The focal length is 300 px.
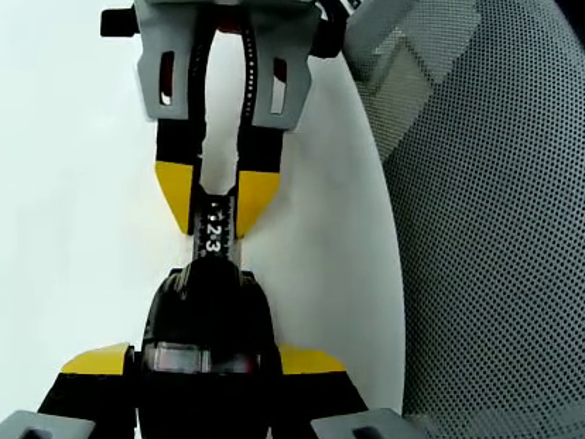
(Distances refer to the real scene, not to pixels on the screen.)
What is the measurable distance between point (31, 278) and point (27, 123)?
0.139 metres

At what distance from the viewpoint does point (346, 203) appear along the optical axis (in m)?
0.213

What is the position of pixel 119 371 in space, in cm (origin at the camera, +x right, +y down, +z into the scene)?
(-4.8, 4.7, 7.0)

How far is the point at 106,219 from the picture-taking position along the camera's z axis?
0.163 meters

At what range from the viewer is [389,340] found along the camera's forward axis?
18.4cm

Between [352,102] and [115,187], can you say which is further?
[352,102]

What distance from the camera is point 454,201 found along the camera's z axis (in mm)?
204

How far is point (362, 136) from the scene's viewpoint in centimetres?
24.4

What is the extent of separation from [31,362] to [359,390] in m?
0.204

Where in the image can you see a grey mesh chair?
(516,198)

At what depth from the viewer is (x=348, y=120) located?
0.247 metres

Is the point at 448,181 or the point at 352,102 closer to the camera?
the point at 448,181

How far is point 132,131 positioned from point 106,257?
9.7 centimetres

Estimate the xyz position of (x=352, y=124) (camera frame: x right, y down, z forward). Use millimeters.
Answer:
(54, -79, 246)

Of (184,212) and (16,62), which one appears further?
(16,62)

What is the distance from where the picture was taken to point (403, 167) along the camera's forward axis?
248 millimetres

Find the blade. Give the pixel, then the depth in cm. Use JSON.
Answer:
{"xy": [215, 229], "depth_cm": 17.2}

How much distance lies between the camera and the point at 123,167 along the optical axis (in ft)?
0.589

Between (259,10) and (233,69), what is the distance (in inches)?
5.33
